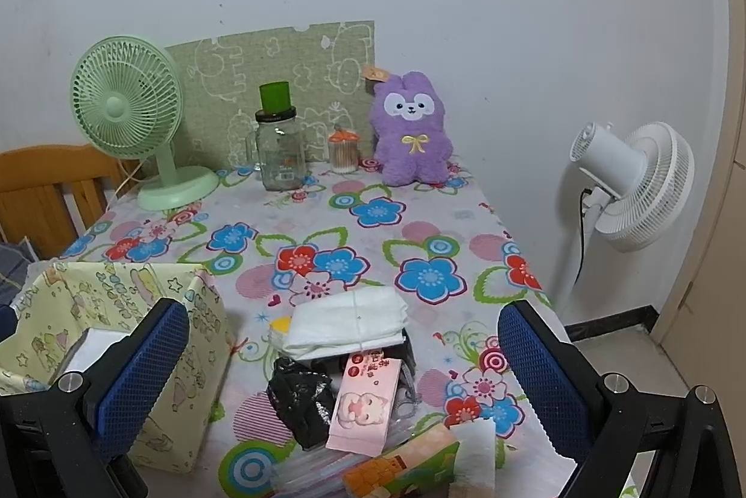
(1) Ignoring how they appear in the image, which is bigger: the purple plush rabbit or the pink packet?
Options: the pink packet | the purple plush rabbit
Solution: the purple plush rabbit
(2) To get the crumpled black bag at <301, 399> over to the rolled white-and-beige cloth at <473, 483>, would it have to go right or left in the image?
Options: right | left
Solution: right
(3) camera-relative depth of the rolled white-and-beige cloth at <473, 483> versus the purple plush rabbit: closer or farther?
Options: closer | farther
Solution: closer
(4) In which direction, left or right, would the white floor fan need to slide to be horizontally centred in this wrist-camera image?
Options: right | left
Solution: left
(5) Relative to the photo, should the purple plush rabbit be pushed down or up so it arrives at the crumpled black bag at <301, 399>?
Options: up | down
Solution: down
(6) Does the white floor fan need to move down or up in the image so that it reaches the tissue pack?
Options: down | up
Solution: down
